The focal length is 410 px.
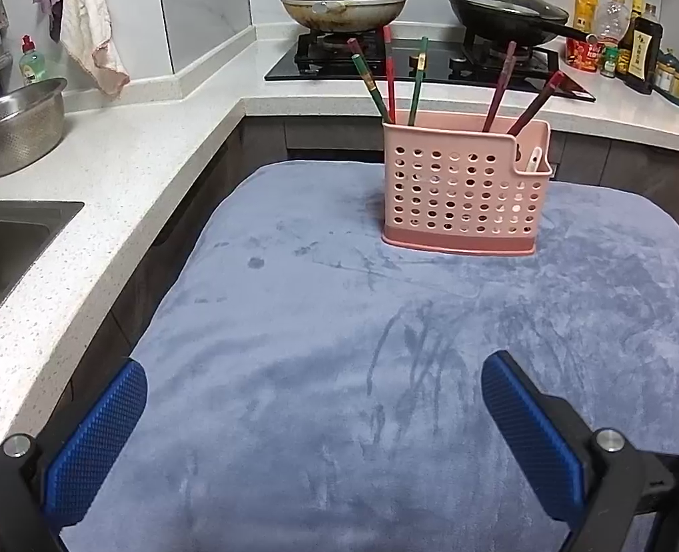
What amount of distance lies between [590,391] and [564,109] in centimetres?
64.0

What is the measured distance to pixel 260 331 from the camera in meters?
0.39

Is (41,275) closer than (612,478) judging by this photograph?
No

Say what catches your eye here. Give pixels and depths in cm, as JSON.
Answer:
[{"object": "white counter", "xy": [124, 177], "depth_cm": 52.5}, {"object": "pink holder", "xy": [464, 197], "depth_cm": 42.4}, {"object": "steel bowl", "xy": [11, 127], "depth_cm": 51.0}, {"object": "grey cloth", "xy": [311, 337], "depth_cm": 38.5}]

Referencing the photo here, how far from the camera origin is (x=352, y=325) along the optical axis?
39.4cm

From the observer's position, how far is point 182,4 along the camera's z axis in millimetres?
692

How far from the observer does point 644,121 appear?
702mm

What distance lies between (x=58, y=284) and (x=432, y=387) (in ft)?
1.27

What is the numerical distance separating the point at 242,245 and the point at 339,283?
137 mm

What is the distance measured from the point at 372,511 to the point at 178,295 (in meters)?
0.31

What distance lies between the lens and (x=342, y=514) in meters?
0.26

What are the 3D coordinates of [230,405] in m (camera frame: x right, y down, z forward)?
(-0.090, 0.112, 0.328)

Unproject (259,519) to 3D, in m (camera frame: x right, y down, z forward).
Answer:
(-0.054, 0.179, 0.257)

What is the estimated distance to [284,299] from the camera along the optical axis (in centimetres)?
42.2

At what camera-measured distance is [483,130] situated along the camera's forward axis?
0.43 metres

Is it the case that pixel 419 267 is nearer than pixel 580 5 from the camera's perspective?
Yes

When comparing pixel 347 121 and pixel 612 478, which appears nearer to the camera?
pixel 612 478

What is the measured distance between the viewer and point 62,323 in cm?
32.7
